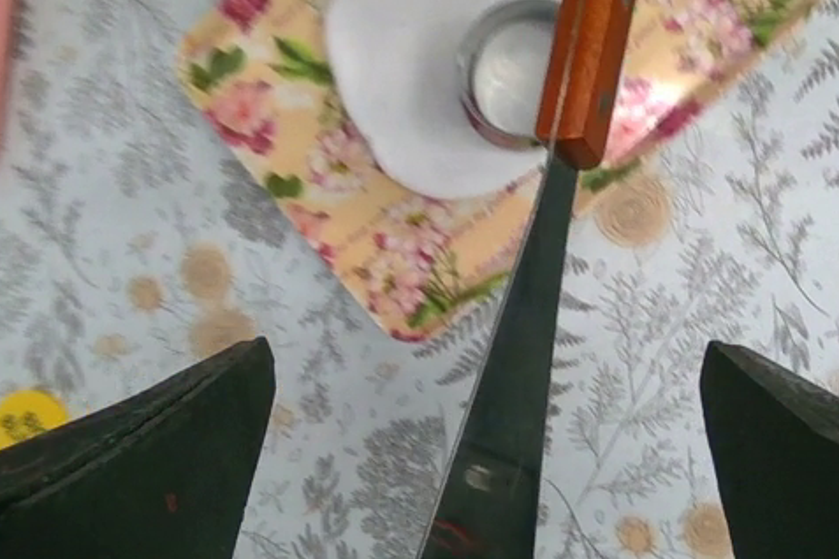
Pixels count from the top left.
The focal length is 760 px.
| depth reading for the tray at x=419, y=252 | 40.9 centimeters |
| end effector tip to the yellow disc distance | 39.7 centimeters |
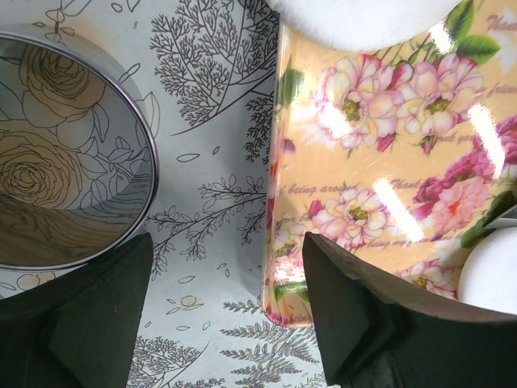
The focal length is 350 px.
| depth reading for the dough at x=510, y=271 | 18.6 centimeters |
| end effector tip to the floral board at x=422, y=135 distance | 9.5 centimeters |
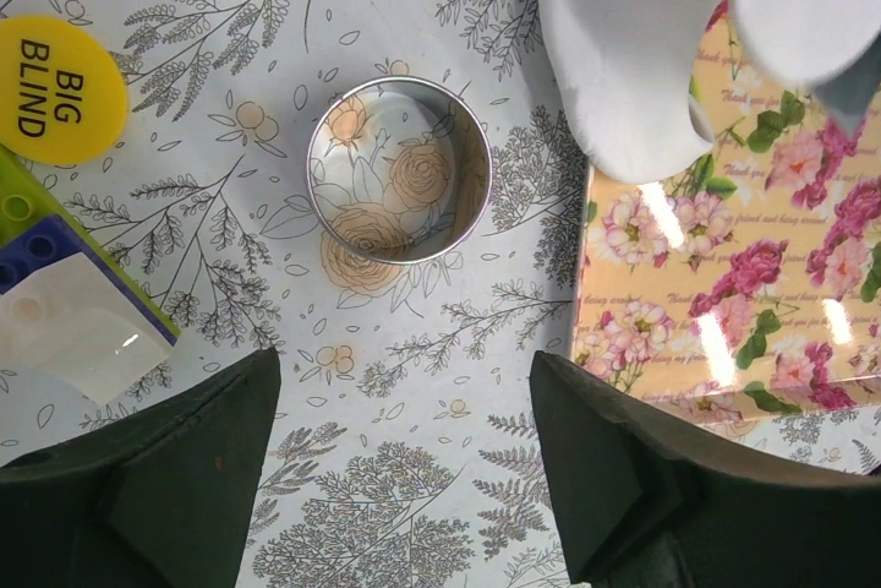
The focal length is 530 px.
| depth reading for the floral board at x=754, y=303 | 29.1 centimeters |
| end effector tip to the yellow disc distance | 16.5 centimeters |
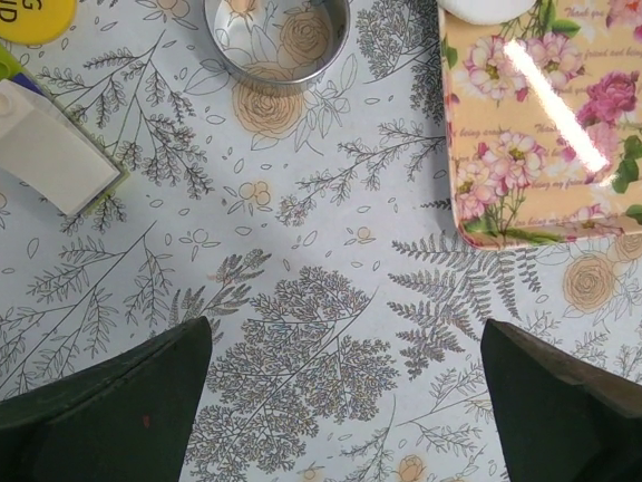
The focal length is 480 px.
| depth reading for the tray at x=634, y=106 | 30.3 centimeters |
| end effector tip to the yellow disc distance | 23.3 centimeters |
